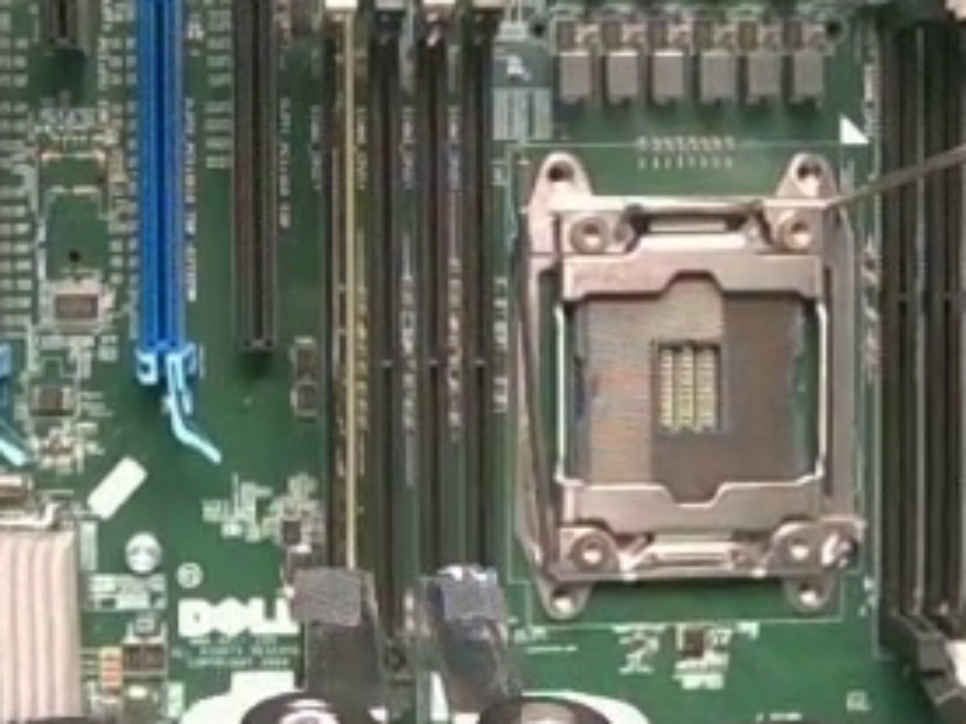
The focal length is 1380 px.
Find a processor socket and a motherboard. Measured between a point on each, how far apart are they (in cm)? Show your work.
Processor socket: at (687, 334), depth ≈ 30.5 cm
Motherboard: at (355, 141), depth ≈ 30.1 cm
Offset in the image plane ≈ 8.5 cm
Depth offset = 30.5 − 30.1 = 0.4 cm
Straight-line distance = √(offset in the image plane² + depth offset²) = √(8.5² + 0.4²) = 8.5 cm
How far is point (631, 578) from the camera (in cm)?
30.3
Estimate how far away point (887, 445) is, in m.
0.308
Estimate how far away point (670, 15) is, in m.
0.307
